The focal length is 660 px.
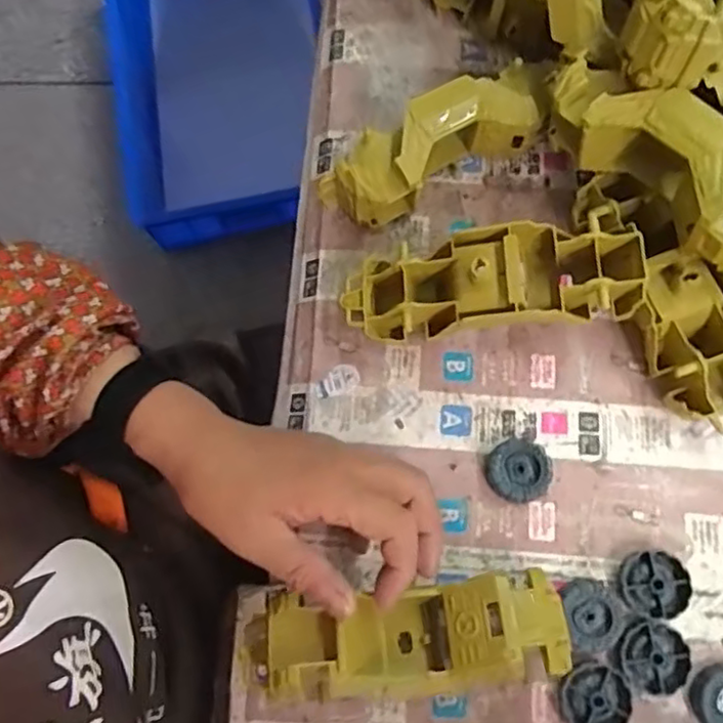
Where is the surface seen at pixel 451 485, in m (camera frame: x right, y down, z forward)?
(0.057, 0.078, 0.419)

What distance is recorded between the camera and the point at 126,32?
149.2 cm

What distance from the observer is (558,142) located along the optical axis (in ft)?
1.430

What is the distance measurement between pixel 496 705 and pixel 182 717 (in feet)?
0.627

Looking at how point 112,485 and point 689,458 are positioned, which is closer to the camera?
point 689,458

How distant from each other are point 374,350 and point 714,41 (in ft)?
0.864

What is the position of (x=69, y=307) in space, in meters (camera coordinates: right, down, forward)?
(-0.163, -0.030, 0.375)

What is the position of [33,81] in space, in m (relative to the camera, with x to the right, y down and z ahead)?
(-0.719, -0.614, 1.465)

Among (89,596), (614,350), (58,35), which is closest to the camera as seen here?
(89,596)

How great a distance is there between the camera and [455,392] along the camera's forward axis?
1.427ft

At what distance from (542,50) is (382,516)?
1.161 feet

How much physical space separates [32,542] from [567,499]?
0.976 ft

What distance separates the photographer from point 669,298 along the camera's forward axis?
1.293 feet

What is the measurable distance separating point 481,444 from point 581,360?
8.7 cm

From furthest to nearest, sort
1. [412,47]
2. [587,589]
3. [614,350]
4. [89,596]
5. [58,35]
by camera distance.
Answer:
[58,35], [412,47], [614,350], [587,589], [89,596]

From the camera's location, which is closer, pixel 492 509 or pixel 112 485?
pixel 492 509

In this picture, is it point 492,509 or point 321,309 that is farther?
point 321,309

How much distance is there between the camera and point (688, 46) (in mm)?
357

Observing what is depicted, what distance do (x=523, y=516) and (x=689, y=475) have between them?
0.107m

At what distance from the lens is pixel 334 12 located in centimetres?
52.9

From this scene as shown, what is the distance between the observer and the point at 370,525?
0.350 metres

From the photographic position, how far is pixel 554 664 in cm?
34.6

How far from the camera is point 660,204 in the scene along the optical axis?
0.412 metres
